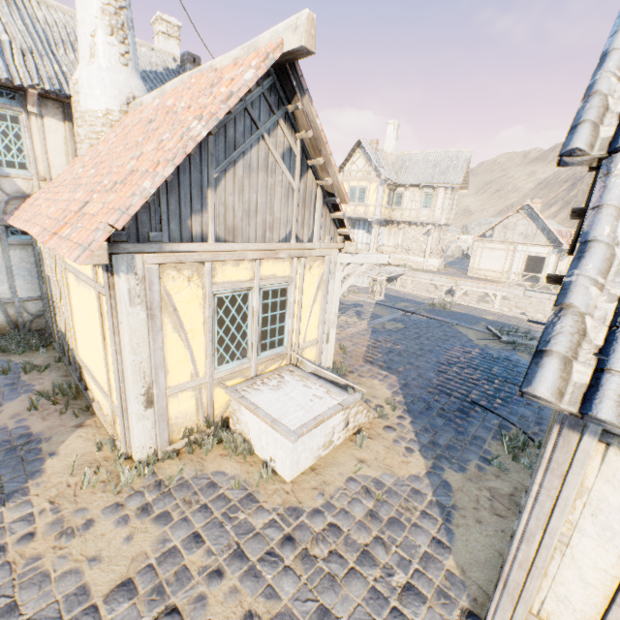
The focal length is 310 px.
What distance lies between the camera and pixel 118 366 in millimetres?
4105

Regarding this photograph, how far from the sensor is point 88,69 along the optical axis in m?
7.03

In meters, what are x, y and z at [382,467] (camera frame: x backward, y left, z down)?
(-4.75, -1.11, 2.41)

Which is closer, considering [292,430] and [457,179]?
[292,430]

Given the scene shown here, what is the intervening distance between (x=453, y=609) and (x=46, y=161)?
11.2 metres

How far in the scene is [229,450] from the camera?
15.4 feet

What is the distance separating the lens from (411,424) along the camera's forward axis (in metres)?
5.83

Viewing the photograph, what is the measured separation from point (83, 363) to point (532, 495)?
670cm

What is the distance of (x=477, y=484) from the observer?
4566 mm

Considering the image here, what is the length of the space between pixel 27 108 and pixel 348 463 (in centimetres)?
1022

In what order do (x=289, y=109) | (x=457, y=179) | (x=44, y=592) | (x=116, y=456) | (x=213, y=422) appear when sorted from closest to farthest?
(x=44, y=592) < (x=116, y=456) < (x=289, y=109) < (x=213, y=422) < (x=457, y=179)

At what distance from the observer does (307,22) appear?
12.0ft

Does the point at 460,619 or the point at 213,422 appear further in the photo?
the point at 213,422

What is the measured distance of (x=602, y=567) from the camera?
2119mm

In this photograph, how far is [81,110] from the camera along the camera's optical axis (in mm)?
7133

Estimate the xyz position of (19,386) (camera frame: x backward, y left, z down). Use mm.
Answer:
(-6047, 5659, 1483)

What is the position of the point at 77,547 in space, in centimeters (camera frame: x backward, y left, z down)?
(-332, 249, 254)

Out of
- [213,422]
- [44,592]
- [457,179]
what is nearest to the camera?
[44,592]

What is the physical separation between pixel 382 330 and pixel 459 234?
40.5 m

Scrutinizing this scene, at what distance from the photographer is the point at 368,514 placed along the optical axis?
3.96 metres

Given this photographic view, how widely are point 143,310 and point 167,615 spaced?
309cm

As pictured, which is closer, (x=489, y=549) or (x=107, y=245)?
(x=107, y=245)

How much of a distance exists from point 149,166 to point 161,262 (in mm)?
1100
